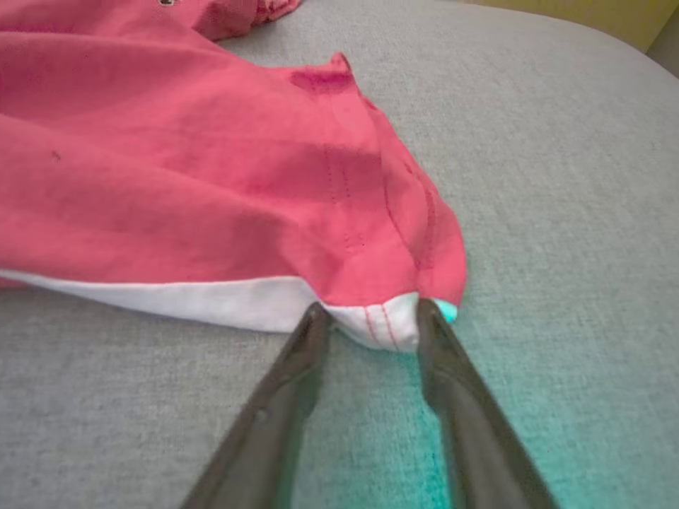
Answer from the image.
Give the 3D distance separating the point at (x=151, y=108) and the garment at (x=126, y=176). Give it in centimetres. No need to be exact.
About 4cm.
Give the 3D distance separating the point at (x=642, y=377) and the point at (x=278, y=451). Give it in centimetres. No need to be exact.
About 12cm.
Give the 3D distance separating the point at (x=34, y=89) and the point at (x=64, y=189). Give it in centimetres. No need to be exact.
About 6cm.
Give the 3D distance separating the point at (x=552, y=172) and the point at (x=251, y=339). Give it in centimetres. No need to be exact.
About 15cm.
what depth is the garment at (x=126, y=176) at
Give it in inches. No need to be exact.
About 4in.
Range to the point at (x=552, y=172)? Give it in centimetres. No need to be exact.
About 15cm.
